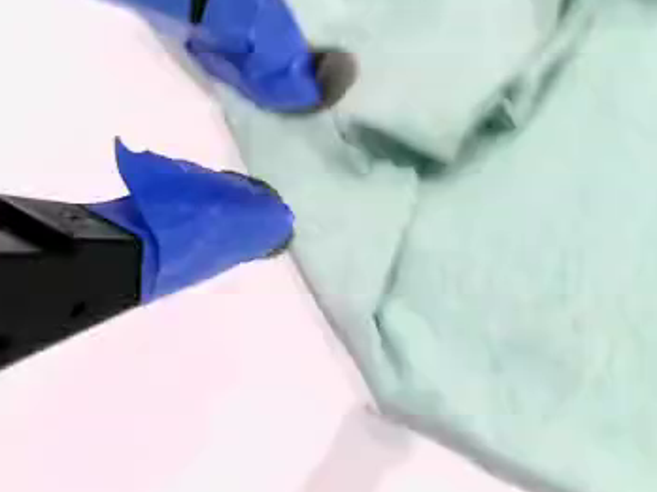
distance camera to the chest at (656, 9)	no chest in this image
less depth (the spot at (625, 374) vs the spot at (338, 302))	the spot at (625, 374)
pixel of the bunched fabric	(633, 217)
